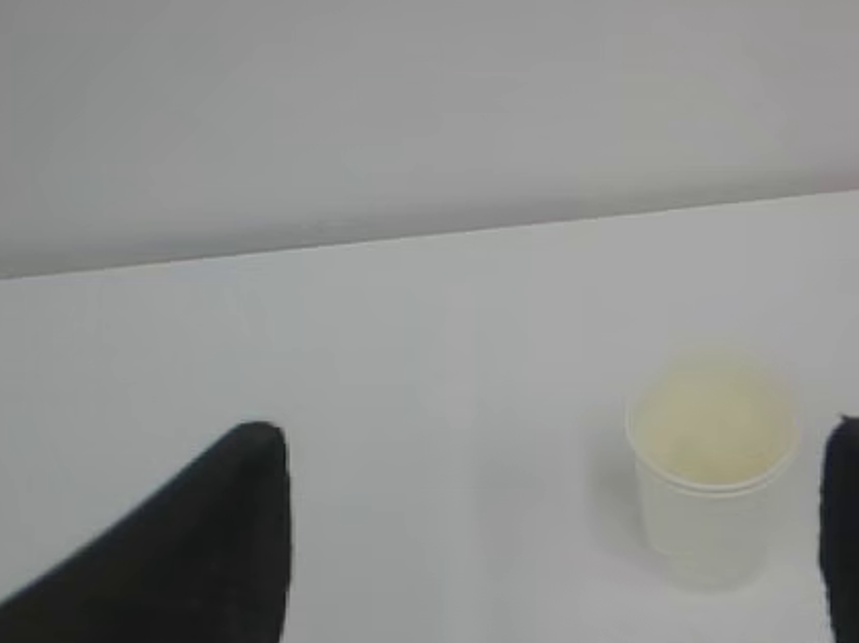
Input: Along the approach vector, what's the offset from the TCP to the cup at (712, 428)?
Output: The fingertips would draw even with the cup at (712, 428) after a forward move of 11.1 inches.
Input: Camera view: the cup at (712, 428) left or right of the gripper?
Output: The cup at (712, 428) lies to the gripper's right.
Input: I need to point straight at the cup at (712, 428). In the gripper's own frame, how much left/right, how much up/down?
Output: To line the gripper up with the cup at (712, 428) in its own frame, it should move 2.8 inches to the right and 6.5 inches down.
